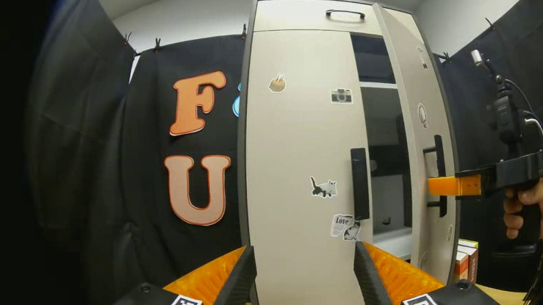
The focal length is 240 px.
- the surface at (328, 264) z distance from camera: 16.7 in.
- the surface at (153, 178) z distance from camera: 41.7 in.
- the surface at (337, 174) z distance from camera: 18.0 in.
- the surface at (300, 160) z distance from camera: 18.4 in.
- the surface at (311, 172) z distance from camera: 18.1 in.
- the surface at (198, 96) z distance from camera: 43.2 in.
